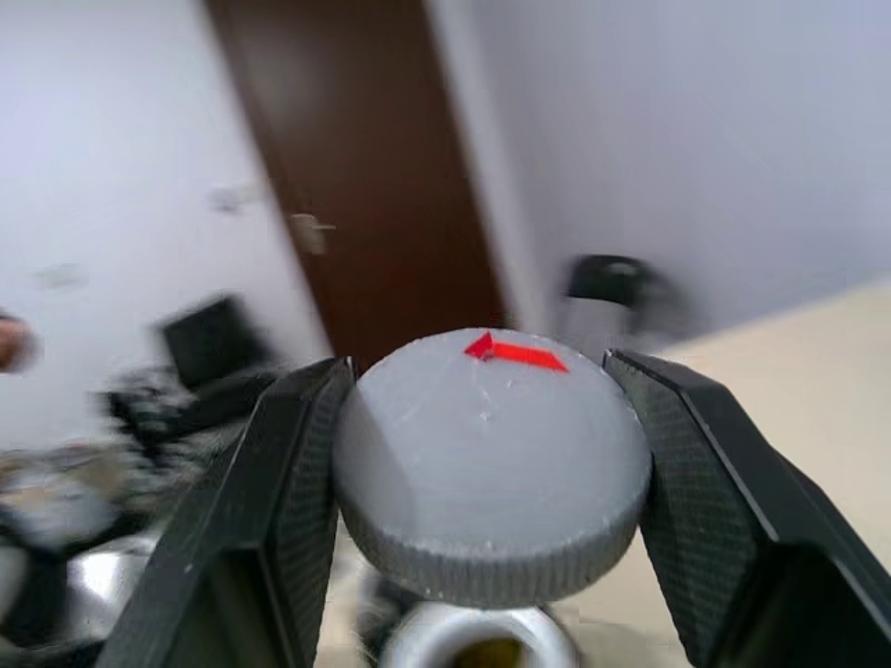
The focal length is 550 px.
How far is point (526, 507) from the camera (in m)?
0.073
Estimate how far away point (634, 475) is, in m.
0.077
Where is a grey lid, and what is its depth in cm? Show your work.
Position in the image: (490, 458)
Edge pixels: (334, 440), (643, 497)
Apparent span = √((643 - 334)² + (497 - 440)²) = 314 px
Physical span ≈ 4.6 cm
Distance from the camera = focal length × physical span / apparent span = 550 × 4.6 / 314 = 8.1 cm
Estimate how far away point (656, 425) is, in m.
0.082
